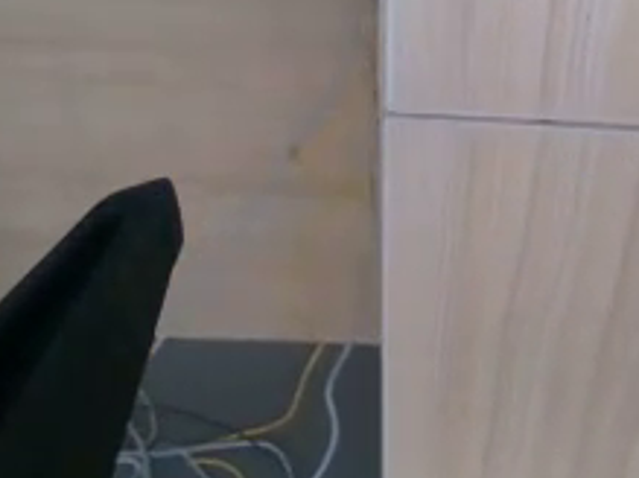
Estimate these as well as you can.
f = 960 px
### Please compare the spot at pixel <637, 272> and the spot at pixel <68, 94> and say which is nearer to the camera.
The nearer one is the spot at pixel <637, 272>.

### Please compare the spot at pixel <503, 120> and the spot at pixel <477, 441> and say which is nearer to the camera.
The nearer one is the spot at pixel <503, 120>.

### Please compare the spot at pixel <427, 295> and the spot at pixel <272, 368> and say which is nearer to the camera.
The nearer one is the spot at pixel <427, 295>.

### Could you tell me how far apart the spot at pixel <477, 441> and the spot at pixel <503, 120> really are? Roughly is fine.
Somewhere around 13 inches.

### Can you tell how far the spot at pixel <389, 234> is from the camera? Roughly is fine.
Around 25 inches.

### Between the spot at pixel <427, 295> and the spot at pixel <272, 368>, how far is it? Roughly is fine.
About 29 inches.

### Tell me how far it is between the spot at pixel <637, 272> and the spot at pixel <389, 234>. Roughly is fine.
About 7 inches apart.

